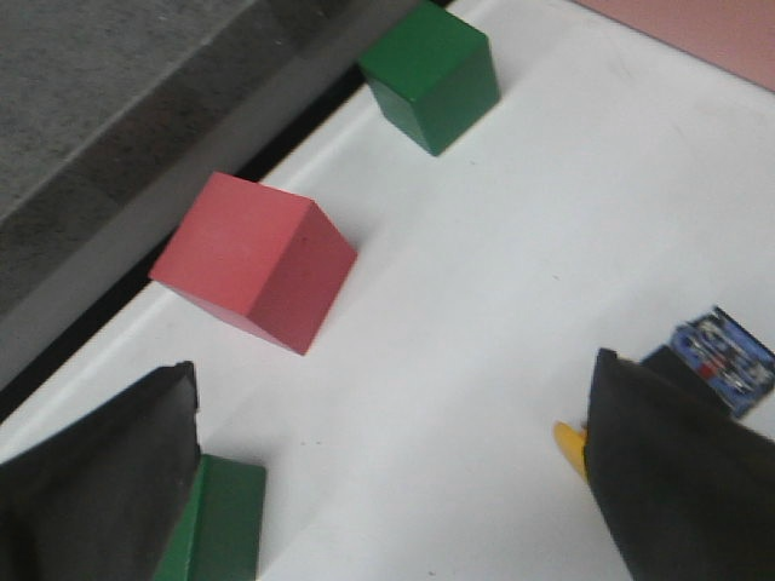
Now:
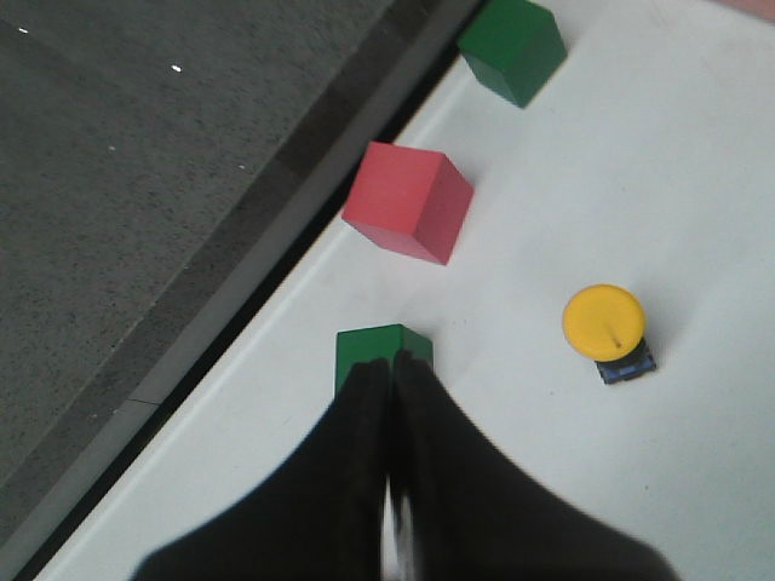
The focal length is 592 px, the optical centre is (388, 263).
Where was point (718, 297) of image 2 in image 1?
hidden
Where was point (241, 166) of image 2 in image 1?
[5, 184]
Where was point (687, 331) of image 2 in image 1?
hidden
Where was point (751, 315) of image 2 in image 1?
hidden
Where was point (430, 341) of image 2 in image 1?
[263, 470]
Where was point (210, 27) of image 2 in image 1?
out of view
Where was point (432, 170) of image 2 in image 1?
[293, 222]
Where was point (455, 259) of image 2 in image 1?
[319, 347]
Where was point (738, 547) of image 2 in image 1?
out of view
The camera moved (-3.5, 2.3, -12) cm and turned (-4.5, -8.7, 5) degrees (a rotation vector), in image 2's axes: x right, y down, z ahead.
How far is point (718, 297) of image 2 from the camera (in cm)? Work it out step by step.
Match in image 1: hidden, so can't triangulate
Depth ≈ 33.5 cm
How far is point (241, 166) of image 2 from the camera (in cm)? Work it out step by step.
Match in image 1: (5, 184)
Lens distortion: small
Corrected for the turn = (5, 184) rotated by (4.5, 8.7, -5) degrees = (112, 172)
Parallax in x = 112 − 241 = -129 px
Pixels from centre = 112 − 388 = -276 px
Depth = (focal length × move right − pixels from centre × move ahead) / parallax = (592 × (-3.5) − (-276) × (-12)) / (-129) = (-2072 − 3312) / (-129) = -5384 / (-129) = 41.7 cm
